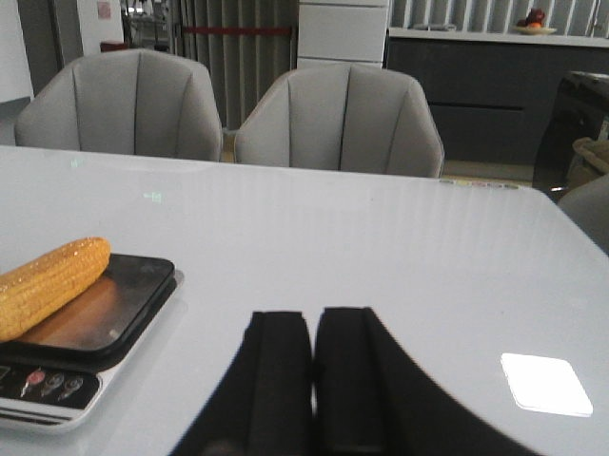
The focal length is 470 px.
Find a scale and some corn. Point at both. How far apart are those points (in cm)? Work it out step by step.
Scale: pixel (58, 370), depth ≈ 34.1 cm
Corn: pixel (34, 290), depth ≈ 35.5 cm
Offset across the image ≈ 6.1 cm
Depth offset = 35.5 − 34.1 = 1.4 cm
Distance = √(offset across the image² + depth offset²) = √(6.1² + 1.4²) = 6.3 cm
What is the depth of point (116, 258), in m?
0.464
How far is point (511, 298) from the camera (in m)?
0.507
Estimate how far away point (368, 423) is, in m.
0.081
